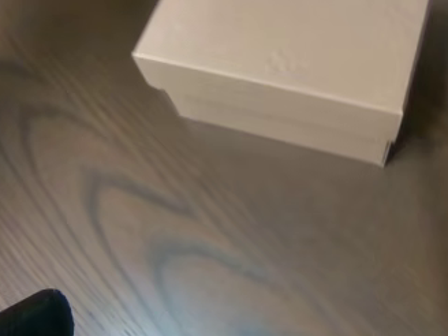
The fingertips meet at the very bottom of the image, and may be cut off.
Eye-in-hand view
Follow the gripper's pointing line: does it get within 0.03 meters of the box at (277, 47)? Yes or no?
Yes

